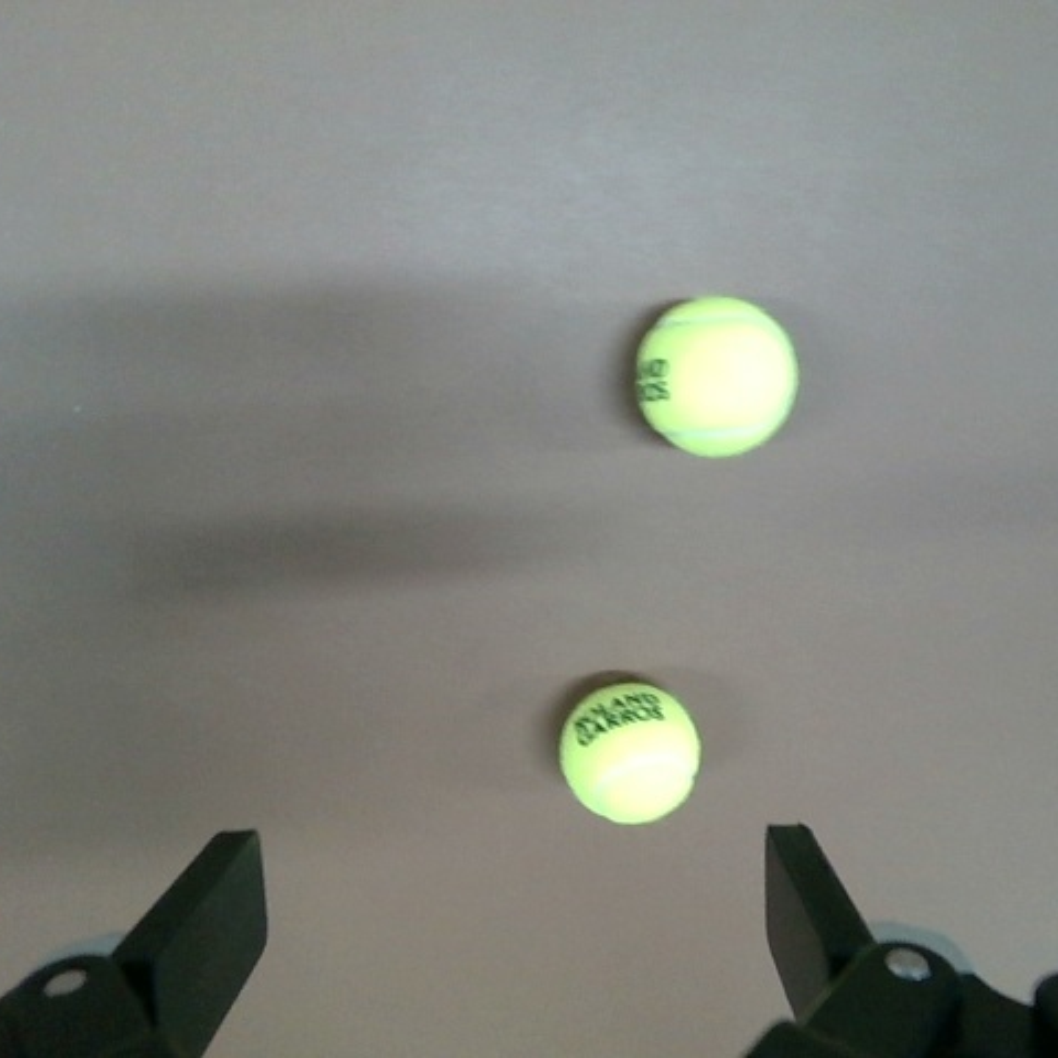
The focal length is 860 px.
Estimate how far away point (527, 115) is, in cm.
36.1
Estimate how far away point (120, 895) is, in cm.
44.9
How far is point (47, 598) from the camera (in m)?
0.396
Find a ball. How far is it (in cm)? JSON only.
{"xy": [715, 364], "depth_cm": 34.8}
